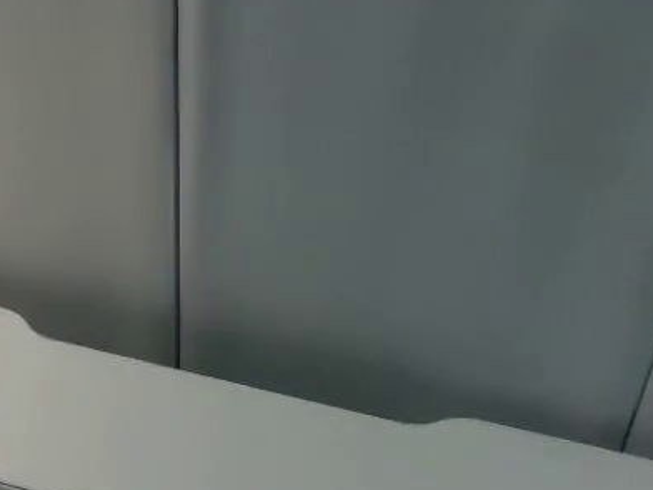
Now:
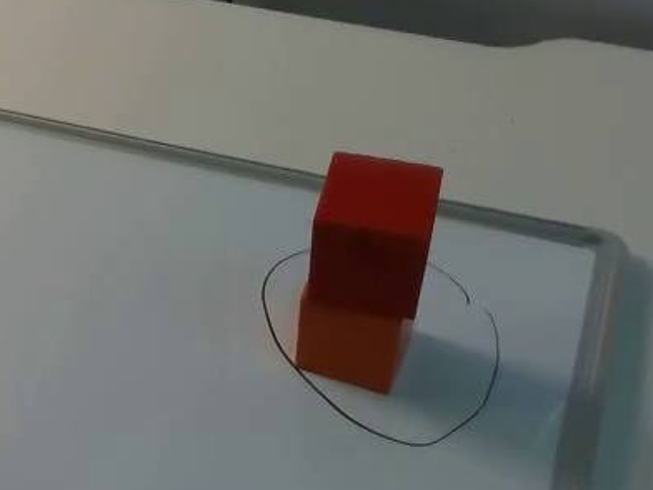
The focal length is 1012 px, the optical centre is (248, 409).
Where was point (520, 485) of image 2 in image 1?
out of view
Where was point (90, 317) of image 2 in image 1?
out of view
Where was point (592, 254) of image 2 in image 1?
out of view
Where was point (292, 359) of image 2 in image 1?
out of view
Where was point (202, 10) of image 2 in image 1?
[155, 380]
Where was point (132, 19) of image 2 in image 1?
[94, 386]
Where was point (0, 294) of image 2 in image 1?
out of view
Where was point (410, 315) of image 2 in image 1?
out of view
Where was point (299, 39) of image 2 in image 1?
[238, 411]
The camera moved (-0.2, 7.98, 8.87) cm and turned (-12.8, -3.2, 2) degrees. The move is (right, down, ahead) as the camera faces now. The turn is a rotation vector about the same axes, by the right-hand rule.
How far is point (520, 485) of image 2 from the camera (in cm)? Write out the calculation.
Match in image 1: out of view, so can't triangulate
Depth by eye ≈ 46.7 cm
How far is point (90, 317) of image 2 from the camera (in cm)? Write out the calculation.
Match in image 1: out of view, so can't triangulate
Depth by eye ≈ 53.6 cm
